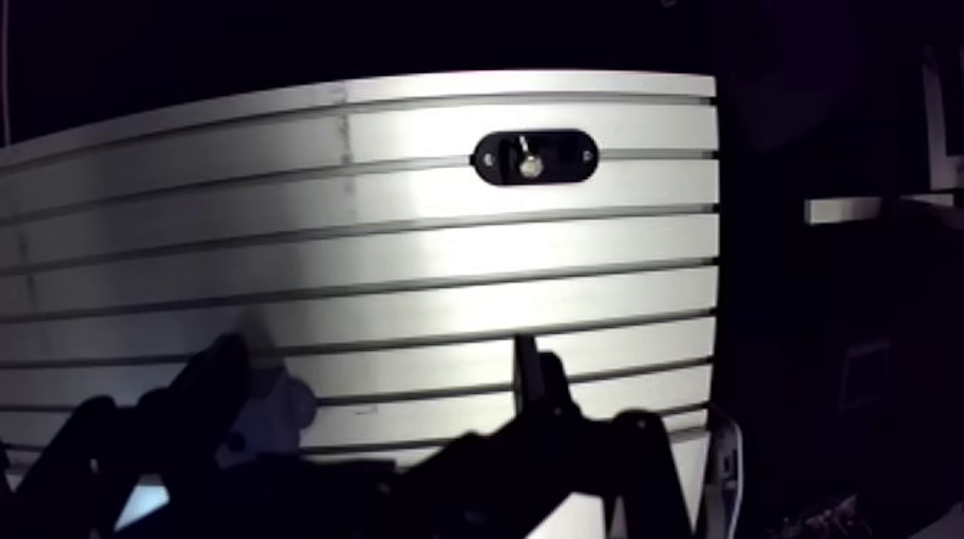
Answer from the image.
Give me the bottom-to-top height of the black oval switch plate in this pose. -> ~0.053 m.
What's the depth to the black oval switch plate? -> ~0.435 m.
